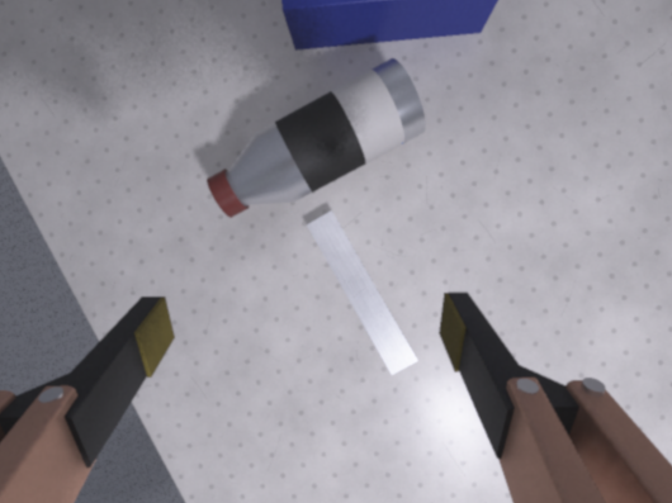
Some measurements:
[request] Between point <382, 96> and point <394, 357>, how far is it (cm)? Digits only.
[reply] 17
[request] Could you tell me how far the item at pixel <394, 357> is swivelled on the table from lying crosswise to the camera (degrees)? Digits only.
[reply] 60
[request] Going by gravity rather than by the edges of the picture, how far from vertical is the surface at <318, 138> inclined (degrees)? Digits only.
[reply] 80
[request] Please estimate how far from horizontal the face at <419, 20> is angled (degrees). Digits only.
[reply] 90
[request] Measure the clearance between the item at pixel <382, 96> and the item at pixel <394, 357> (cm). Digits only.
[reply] 2
